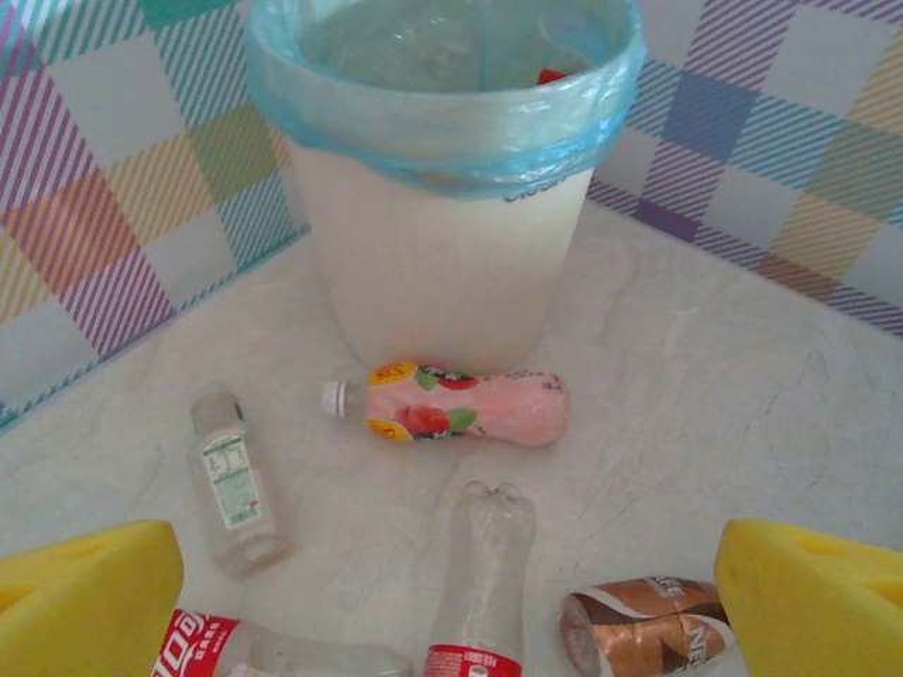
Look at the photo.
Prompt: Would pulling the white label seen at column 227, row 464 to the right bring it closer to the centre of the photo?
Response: yes

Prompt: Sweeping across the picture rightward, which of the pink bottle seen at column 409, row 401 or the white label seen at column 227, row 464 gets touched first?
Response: the white label

